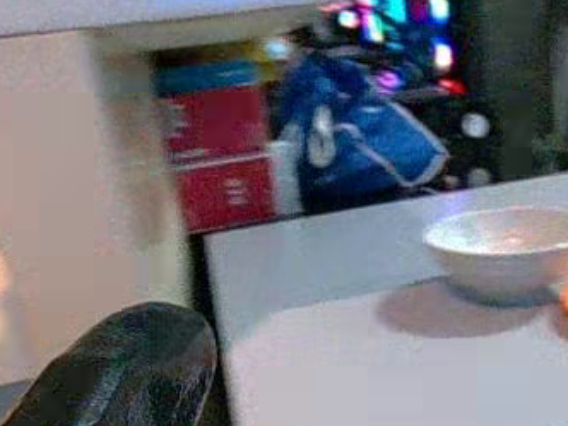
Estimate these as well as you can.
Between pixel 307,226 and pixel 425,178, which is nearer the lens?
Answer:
pixel 307,226
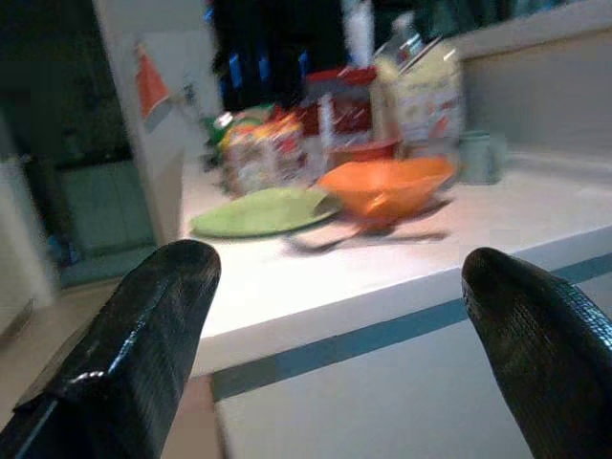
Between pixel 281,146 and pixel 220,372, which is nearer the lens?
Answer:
pixel 220,372
